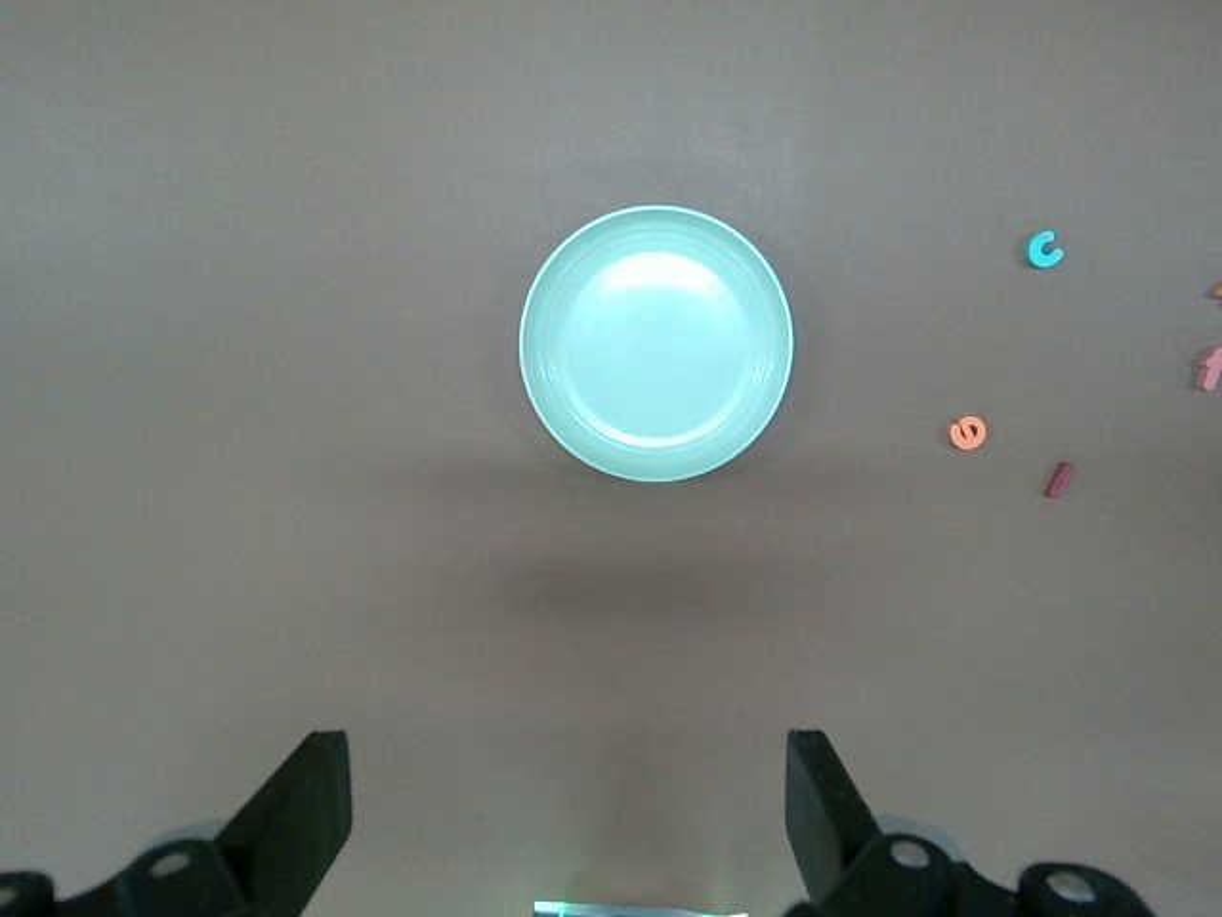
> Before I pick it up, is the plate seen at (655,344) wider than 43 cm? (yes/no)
No.
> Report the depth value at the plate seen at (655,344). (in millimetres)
554 mm.
